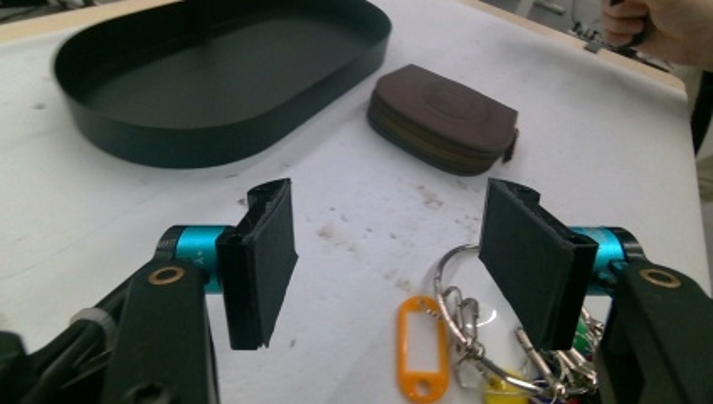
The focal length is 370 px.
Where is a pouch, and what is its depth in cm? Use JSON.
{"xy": [441, 118], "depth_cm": 25.6}
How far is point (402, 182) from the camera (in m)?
0.245
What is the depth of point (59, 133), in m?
0.221
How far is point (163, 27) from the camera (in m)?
0.299
